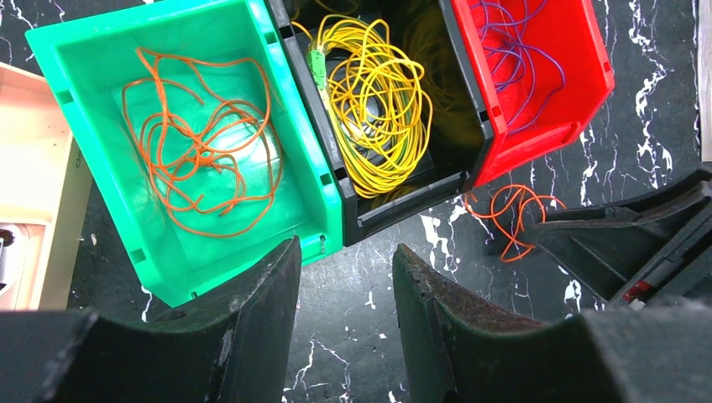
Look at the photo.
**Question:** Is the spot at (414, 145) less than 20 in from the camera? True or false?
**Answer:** True

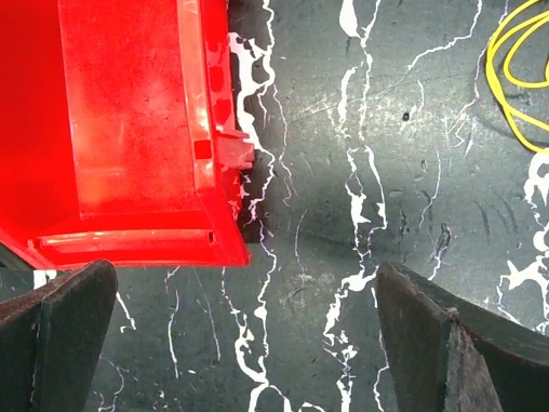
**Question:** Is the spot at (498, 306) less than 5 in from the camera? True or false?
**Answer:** False

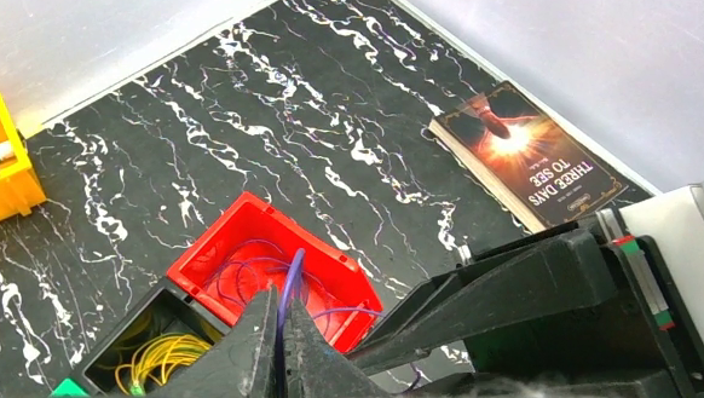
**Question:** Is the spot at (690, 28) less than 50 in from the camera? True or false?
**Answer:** True

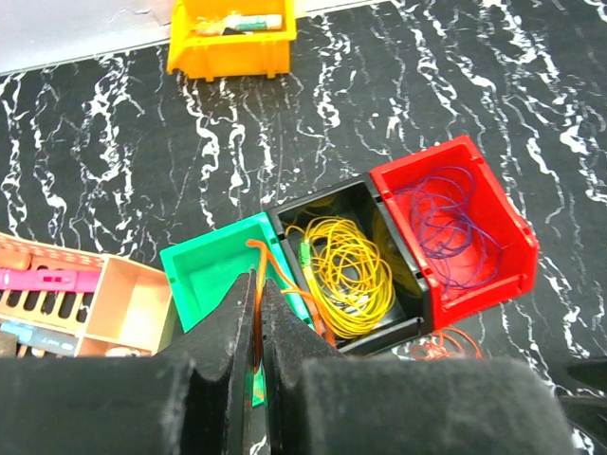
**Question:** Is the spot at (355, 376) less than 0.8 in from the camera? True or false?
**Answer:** False

